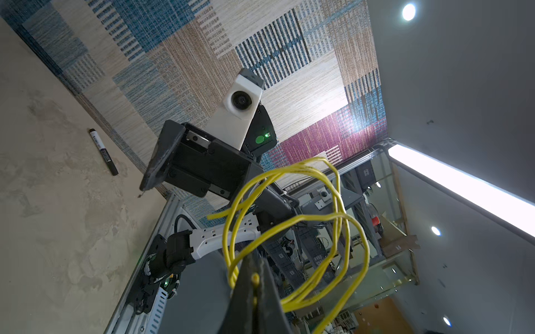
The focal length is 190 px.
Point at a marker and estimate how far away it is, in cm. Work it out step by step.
Location: (104, 152)
Edge pixels: (91, 129), (116, 174)
Size in the image = √((116 − 91)² + (174 − 129)²) = 51 px
True size ≈ 14.7 cm
Depth = focal length × true size ÷ size in the image = 190 × 14.7 ÷ 51 = 54.8 cm
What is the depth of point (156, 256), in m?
0.521
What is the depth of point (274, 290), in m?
0.072
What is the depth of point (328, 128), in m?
0.765
